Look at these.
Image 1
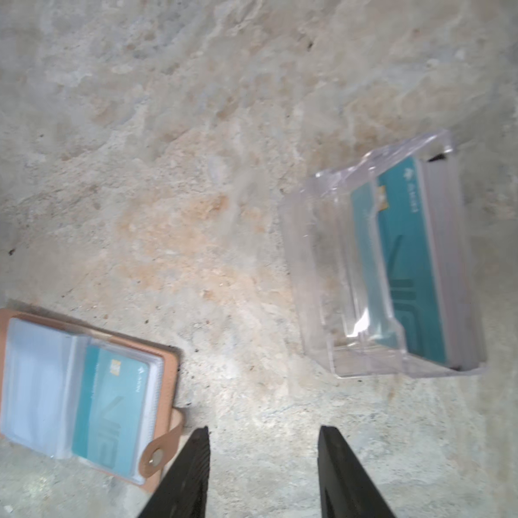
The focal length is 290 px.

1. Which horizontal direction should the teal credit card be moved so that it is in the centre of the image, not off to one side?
right
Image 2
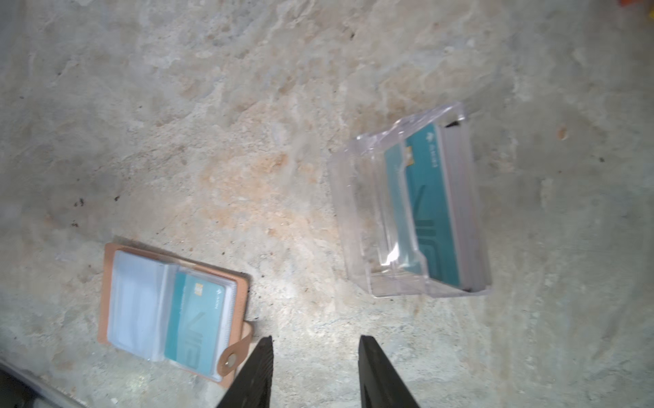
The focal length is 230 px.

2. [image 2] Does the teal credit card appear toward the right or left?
left
